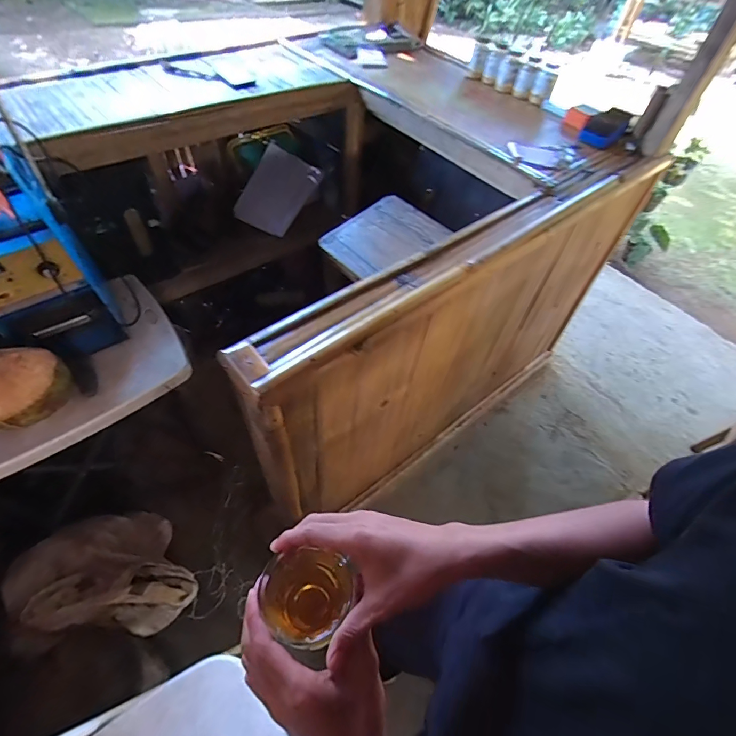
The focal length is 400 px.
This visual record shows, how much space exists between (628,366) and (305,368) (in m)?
1.886

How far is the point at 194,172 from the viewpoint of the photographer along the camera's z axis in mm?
1632

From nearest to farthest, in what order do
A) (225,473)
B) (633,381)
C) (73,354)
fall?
(73,354), (225,473), (633,381)

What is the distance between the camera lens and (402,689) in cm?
109.2

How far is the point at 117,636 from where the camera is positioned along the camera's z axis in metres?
1.041

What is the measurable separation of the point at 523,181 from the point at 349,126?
721 mm

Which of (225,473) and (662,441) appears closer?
(225,473)

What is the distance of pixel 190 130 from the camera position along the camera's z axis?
1387 millimetres

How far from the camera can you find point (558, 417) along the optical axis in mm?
1714

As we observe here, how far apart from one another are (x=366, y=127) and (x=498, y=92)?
0.454 meters

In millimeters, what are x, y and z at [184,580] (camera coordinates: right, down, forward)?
(-521, 603, 1146)

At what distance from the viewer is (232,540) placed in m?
1.381

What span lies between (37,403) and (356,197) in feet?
4.079

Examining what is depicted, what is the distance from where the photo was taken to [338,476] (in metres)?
1.151

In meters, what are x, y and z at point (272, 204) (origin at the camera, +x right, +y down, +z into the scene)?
(-0.378, -0.652, 1.601)

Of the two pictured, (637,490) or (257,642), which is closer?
(257,642)

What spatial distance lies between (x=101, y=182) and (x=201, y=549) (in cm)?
114.1

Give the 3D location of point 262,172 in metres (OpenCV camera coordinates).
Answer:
(-0.419, -0.778, 1.604)

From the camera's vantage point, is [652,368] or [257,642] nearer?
[257,642]

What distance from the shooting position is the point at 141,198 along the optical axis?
1.166 meters

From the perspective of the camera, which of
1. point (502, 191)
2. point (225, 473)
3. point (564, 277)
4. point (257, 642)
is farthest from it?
point (225, 473)

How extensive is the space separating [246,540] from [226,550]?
0.069 meters

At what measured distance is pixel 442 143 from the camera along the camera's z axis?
114.7 centimetres
